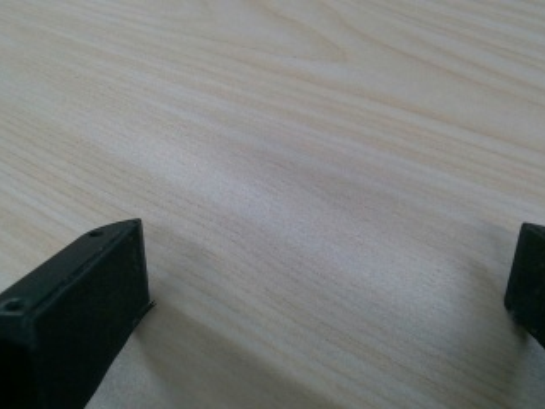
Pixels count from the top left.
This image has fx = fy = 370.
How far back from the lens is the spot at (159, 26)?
0.146 metres
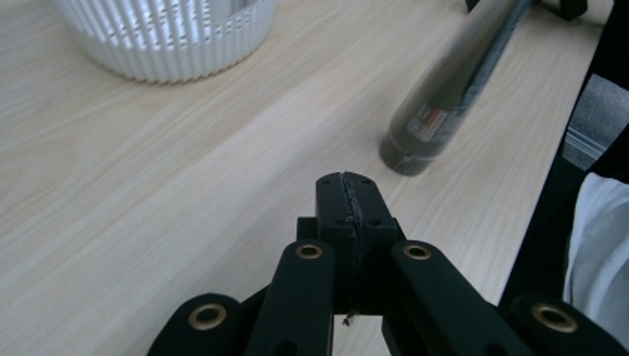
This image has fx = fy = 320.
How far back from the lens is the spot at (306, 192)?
0.199 metres
